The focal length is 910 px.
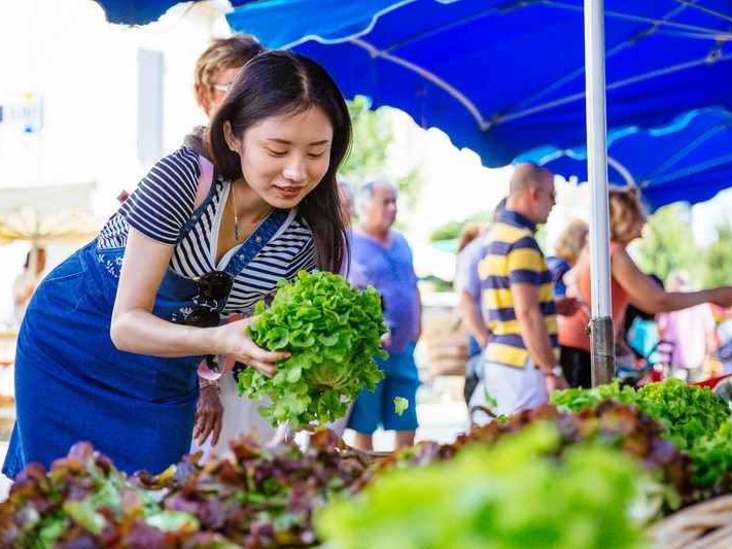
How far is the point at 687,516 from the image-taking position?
1.29m

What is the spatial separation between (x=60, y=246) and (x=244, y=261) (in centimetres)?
1133

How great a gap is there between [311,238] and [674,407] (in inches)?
45.5

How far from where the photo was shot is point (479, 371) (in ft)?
19.1

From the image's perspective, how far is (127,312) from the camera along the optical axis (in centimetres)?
229

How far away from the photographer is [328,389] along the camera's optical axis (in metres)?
2.23

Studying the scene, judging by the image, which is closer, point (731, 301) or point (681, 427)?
point (681, 427)

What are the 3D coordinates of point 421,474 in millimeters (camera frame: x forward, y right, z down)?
(871, 53, 192)

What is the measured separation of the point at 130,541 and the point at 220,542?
0.15m

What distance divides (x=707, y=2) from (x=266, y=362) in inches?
145

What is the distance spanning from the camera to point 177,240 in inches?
97.8

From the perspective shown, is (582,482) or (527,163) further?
(527,163)

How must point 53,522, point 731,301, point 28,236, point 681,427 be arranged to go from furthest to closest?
point 28,236 > point 731,301 > point 681,427 > point 53,522

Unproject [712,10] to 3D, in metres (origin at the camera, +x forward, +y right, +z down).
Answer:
(4.75, 1.83, -1.39)

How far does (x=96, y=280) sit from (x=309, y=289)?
770mm

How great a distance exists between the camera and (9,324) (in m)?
11.0

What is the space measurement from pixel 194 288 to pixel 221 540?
141 cm

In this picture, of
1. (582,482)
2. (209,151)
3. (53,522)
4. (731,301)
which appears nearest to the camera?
(582,482)

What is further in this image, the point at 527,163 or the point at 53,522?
the point at 527,163

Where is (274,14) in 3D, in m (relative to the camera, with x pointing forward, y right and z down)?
(3.83, -0.39, -1.09)

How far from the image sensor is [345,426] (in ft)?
17.6

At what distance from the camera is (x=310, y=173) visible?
2.43m

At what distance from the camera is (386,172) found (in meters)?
25.5
